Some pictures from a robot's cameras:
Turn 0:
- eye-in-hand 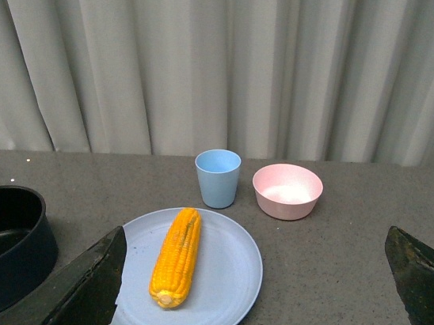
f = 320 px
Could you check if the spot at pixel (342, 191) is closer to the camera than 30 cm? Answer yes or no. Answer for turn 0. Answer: No
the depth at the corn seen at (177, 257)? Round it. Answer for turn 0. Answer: 39 cm
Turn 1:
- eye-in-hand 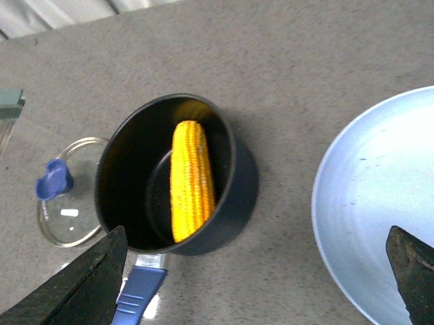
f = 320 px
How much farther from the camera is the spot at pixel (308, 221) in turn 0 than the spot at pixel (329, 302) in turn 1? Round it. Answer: 24 cm
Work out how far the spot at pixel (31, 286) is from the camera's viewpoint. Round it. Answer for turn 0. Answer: 41 cm
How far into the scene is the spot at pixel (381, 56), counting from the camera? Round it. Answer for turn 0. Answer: 59 cm
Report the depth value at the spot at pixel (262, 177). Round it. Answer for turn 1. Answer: 36 cm
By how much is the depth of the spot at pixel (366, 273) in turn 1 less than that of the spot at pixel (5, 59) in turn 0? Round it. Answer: 35 cm
